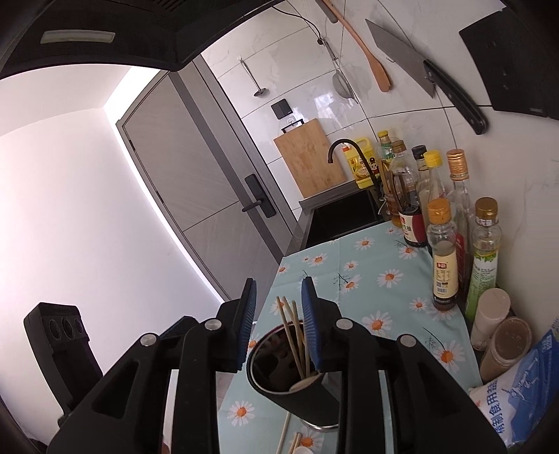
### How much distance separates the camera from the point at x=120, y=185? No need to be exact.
about 125 centimeters

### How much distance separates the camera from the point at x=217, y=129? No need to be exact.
about 112 centimeters

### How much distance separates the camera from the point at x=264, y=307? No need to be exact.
about 58 centimeters

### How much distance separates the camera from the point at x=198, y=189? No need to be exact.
about 134 centimeters

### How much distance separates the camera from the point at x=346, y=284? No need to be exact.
about 49 centimeters

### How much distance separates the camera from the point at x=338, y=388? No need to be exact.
about 18 centimeters

